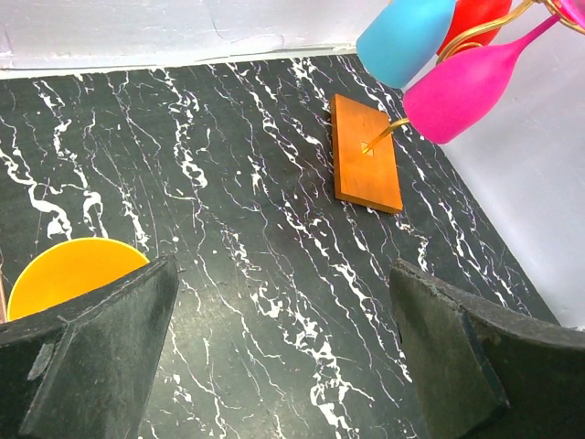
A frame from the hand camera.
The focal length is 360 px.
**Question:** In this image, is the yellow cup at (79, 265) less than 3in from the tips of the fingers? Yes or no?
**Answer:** No

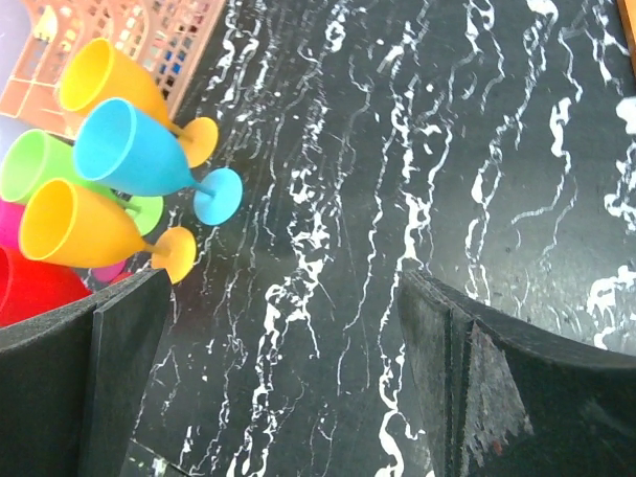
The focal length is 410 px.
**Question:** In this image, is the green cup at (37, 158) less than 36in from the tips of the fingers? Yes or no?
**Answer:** Yes

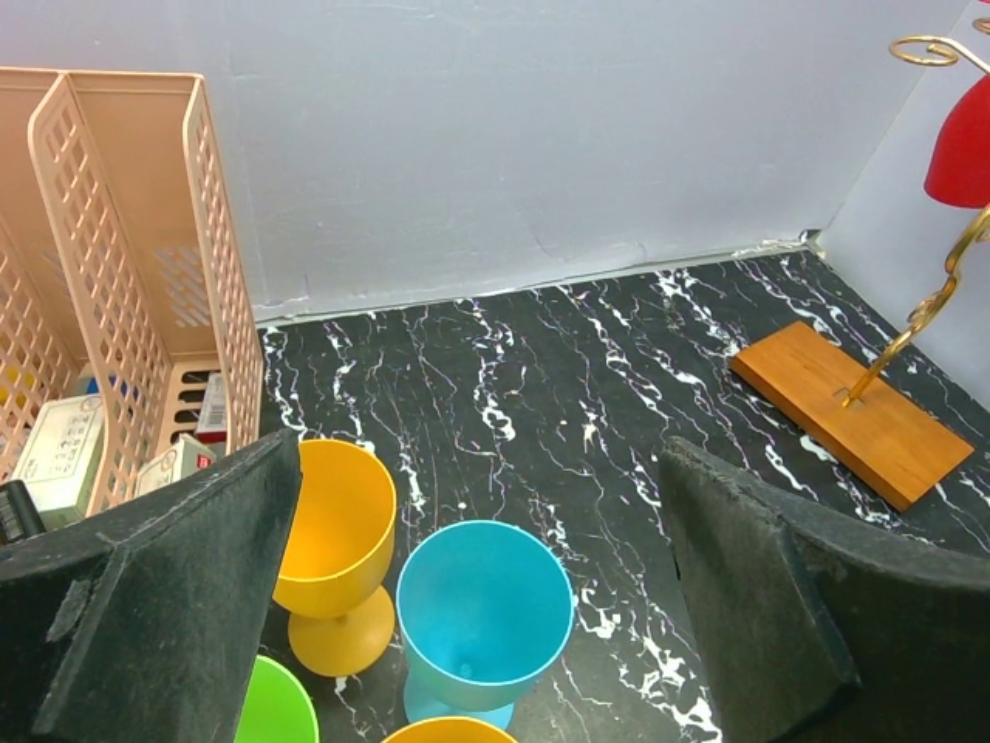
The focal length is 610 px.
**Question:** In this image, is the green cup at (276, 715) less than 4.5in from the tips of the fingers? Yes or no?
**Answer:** No

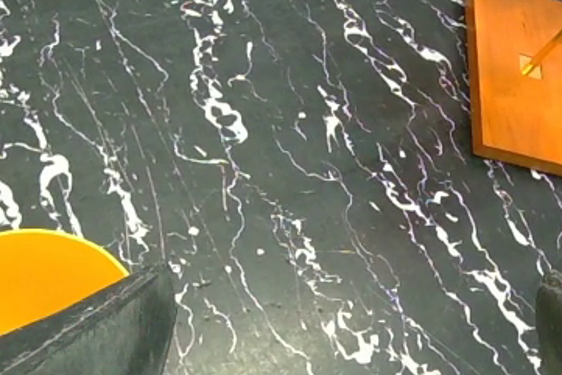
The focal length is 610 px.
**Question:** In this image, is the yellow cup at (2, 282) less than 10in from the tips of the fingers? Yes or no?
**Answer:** Yes

